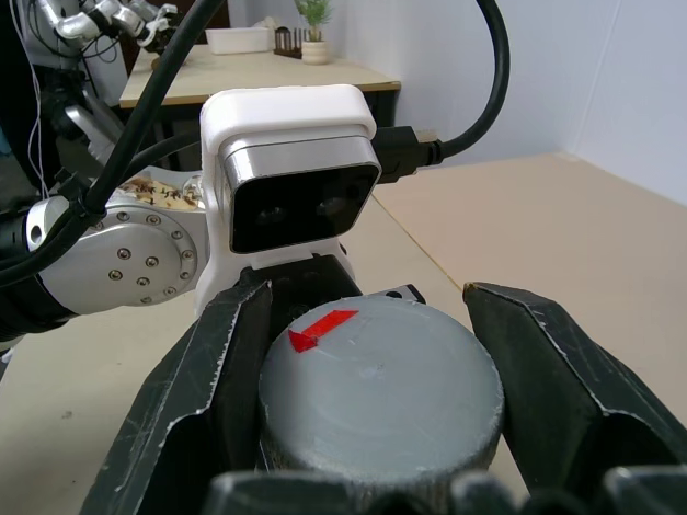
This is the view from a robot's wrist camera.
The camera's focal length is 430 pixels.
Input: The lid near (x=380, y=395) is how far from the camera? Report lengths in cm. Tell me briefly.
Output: I'd estimate 7.7 cm.
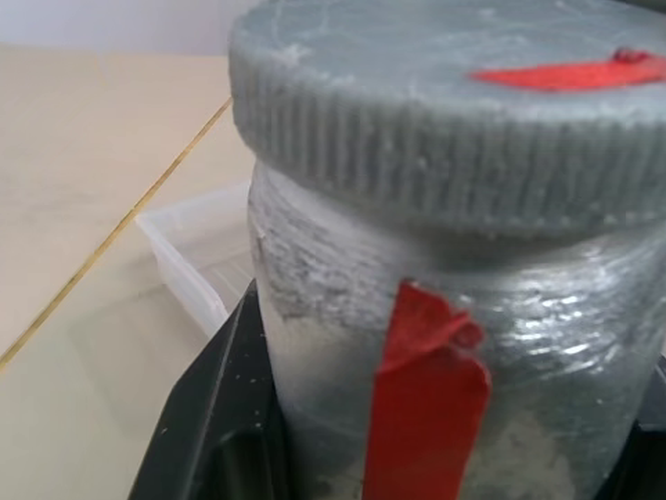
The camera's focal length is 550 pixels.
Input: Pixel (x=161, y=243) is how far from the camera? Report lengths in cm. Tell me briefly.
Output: I'd estimate 30.1 cm.
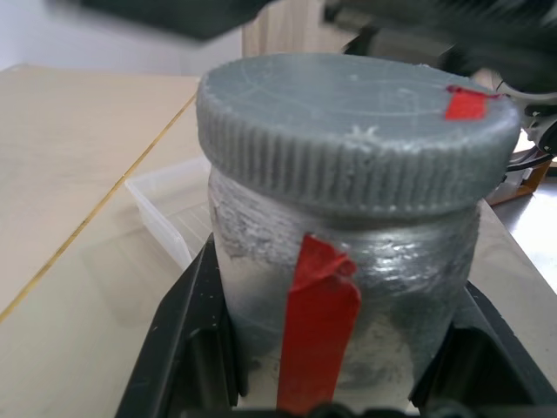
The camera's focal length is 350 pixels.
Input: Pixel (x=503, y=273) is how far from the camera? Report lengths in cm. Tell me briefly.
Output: I'd estimate 28.1 cm.
